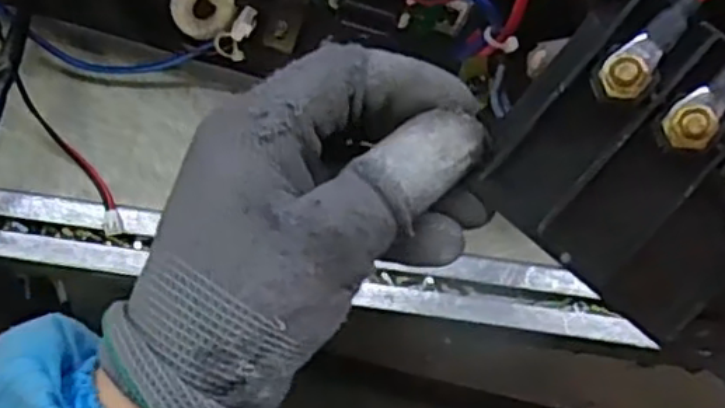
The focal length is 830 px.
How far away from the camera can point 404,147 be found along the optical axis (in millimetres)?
242

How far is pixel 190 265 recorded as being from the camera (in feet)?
0.742

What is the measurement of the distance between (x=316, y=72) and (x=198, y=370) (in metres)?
0.093

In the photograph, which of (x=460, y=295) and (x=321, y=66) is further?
(x=460, y=295)

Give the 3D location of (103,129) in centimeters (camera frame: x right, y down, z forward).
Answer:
(-16.4, -4.7, 50.9)

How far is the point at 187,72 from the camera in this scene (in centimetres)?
51.9

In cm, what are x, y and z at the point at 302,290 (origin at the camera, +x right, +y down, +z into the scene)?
(-1.6, 2.3, 22.3)

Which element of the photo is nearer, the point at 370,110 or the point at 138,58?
the point at 370,110

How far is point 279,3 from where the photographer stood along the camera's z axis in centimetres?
51.4

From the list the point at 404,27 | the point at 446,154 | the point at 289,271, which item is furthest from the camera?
the point at 404,27

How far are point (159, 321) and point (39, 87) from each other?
13.24 inches

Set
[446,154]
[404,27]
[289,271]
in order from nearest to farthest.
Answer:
[289,271] → [446,154] → [404,27]

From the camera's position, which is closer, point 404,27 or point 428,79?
point 428,79

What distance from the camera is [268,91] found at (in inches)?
9.54

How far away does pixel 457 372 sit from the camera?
1113mm

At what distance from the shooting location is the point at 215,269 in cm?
22.3

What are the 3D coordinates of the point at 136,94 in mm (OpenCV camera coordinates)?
(-144, -70, 516)

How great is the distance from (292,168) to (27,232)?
318 millimetres

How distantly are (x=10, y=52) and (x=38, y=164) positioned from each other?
7.2 centimetres

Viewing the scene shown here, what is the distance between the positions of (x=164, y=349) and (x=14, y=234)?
0.317m

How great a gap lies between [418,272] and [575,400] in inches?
26.43

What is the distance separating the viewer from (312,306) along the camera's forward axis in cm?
22.7

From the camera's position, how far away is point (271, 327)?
22.3 centimetres
